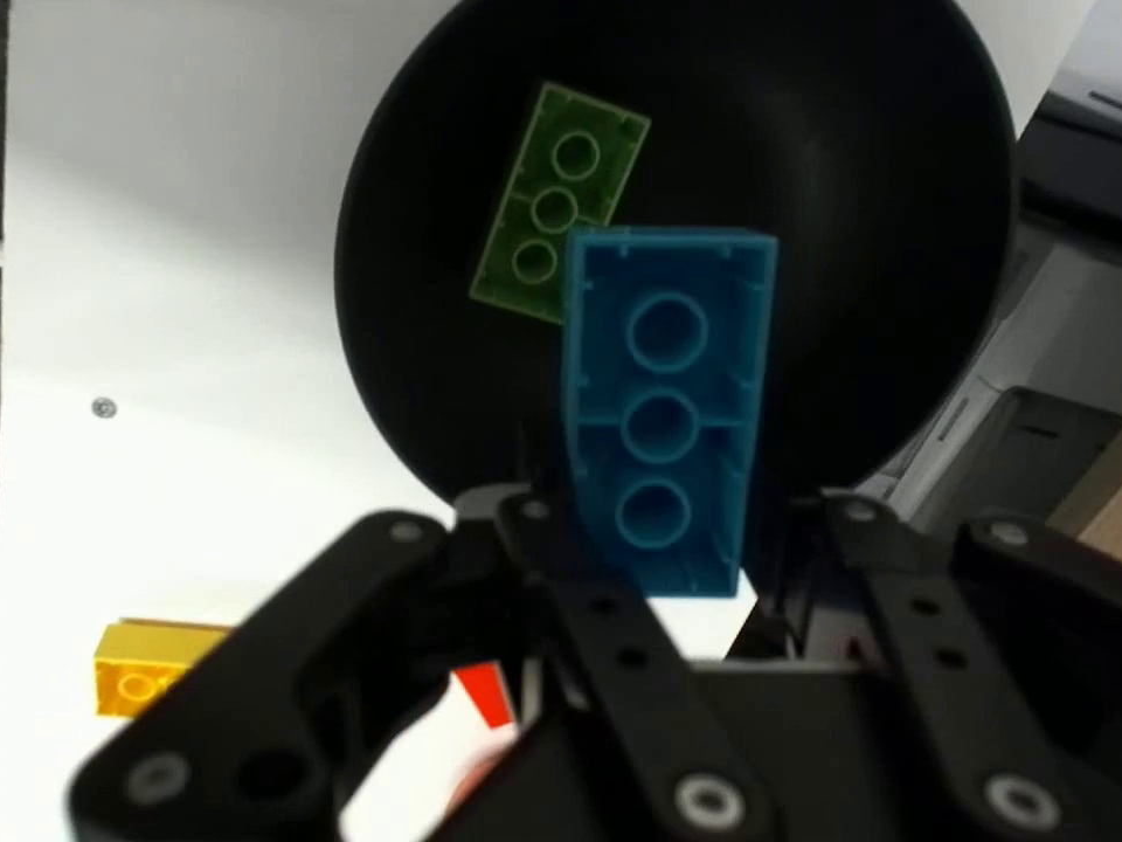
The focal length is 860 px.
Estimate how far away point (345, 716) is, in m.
0.101
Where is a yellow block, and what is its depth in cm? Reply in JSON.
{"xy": [149, 653], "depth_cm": 32.0}
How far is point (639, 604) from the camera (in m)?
0.097
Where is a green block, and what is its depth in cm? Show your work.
Position in the image: (584, 136)
Edge pixels: (518, 312), (598, 100)
Apparent size = √((598 − 518)² + (312 − 100)²) = 227 px
Physical size ≈ 6.3 cm
Depth = focal length × physical size / apparent size = 860 × 6.3 / 227 = 23.9 cm
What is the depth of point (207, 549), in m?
0.323
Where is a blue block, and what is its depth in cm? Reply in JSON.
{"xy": [657, 454], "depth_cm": 14.4}
